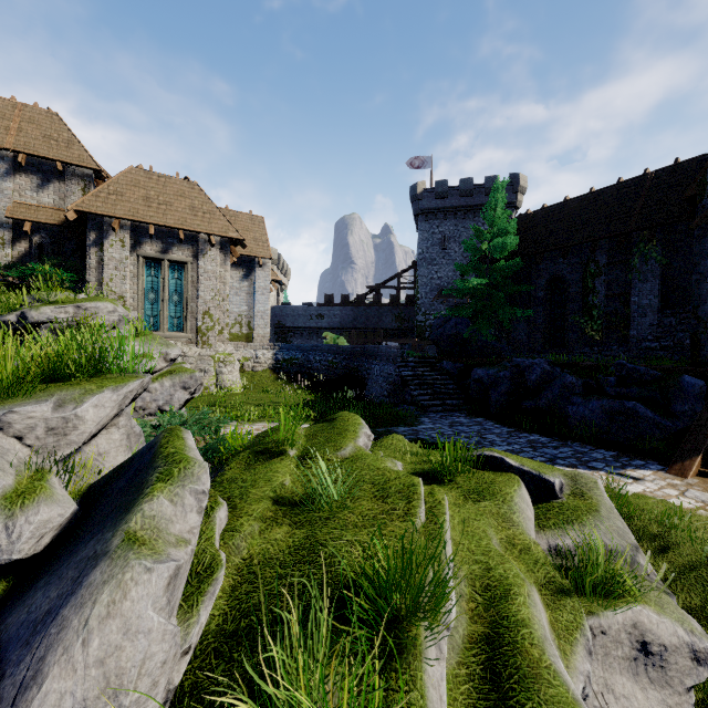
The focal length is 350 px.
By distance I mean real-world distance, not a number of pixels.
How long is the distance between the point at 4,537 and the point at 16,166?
2093cm

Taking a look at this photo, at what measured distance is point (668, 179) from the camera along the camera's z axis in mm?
15742

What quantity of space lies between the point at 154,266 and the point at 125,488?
16.3m

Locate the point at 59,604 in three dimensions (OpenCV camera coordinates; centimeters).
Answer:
(-184, 157, 221)

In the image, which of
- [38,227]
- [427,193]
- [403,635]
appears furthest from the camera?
[427,193]

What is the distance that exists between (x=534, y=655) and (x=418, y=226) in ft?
133

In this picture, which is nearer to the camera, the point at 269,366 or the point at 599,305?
the point at 599,305

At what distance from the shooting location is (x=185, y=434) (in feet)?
12.4

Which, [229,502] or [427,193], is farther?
[427,193]

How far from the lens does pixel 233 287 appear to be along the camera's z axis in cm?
2142

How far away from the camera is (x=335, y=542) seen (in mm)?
3473

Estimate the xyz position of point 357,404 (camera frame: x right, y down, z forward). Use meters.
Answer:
(0.17, 2.18, 15.34)

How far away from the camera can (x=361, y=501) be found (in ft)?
13.5

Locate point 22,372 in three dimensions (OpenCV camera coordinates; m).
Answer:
(-4.11, 0.23, 4.39)

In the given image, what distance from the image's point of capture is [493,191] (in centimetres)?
1927

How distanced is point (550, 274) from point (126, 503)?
69.8ft

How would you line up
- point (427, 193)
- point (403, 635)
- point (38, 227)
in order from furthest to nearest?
point (427, 193), point (38, 227), point (403, 635)

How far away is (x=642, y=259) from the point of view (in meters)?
15.5

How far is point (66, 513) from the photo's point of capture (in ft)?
11.2

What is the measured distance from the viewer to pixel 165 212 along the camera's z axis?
55.1 ft

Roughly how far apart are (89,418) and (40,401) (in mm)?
494

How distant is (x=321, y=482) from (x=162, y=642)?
2245 millimetres

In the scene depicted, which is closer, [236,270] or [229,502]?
[229,502]
